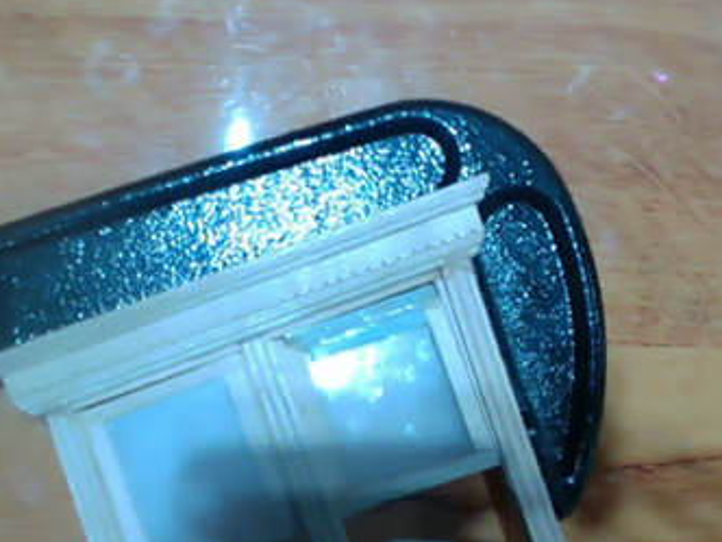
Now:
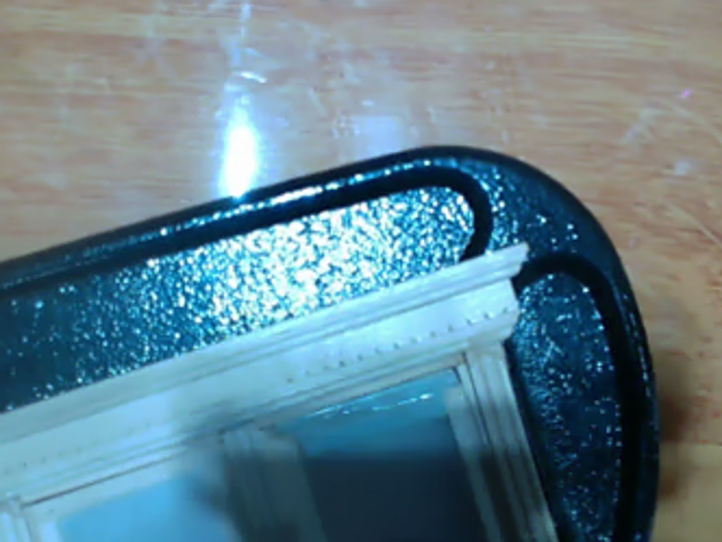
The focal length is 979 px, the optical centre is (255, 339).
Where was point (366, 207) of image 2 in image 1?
[354, 153]
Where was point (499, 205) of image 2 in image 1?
[465, 147]
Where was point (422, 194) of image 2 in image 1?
[401, 141]
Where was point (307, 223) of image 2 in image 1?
[306, 168]
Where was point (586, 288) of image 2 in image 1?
[540, 214]
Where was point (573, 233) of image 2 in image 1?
[527, 169]
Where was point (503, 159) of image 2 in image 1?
[468, 109]
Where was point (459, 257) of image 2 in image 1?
[434, 190]
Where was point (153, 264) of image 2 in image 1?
[177, 207]
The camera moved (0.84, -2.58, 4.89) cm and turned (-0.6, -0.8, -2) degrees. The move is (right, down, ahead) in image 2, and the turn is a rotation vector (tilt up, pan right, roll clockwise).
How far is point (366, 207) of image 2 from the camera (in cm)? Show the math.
Match in image 1: (354, 153)
Lens distortion: small
With the camera's turn undone = (354, 153) rotated by (0.6, 0.8, 2) degrees = (375, 146)
Parallax in y = 146 - 207 = -61 px
Pixels from centre = 146 - 339 = -193 px
Depth = (focal length × move down - pixels from centre × move ahead) / parallax = (979 × (-2.58) - (-193) × 4.89) / (-61) = (-2525.82 - (-943.77)) / (-61) = -1582.05 / (-61) = 25.9 cm
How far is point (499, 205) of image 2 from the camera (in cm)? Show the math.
Match in image 1: (465, 147)
Lens distortion: small
With the camera's turn undone = (465, 147) rotated by (0.6, 0.8, 2) degrees = (487, 143)
Parallax in y = 143 - 205 = -62 px
Pixels from centre = 143 - 339 = -196 px
Depth = (focal length × move down - pixels from centre × move ahead) / parallax = (979 × (-2.58) - (-196) × 4.89) / (-62) = (-2525.82 - (-958.44)) / (-62) = -1567.38 / (-62) = 25.3 cm
